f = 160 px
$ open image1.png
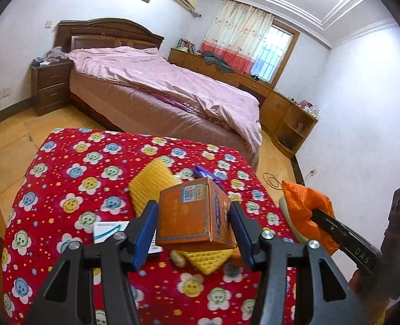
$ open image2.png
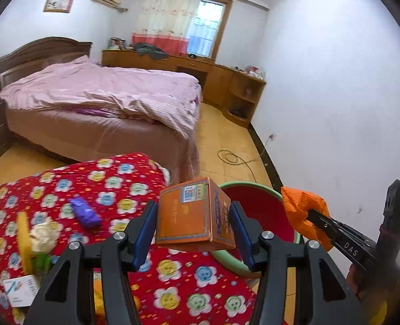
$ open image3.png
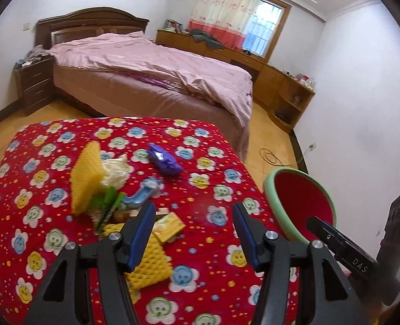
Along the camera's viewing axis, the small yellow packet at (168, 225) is 0.196 m out.
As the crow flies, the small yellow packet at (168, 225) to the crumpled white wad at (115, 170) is 0.103 m.
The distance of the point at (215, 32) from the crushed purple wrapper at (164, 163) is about 3.545 m.
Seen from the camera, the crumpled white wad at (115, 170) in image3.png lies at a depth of 0.200 m.
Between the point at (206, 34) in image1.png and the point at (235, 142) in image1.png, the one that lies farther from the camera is the point at (206, 34) in image1.png.
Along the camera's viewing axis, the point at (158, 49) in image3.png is 1.675 m out.
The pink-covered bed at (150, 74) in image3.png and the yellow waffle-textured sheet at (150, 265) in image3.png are 0.997 m apart.
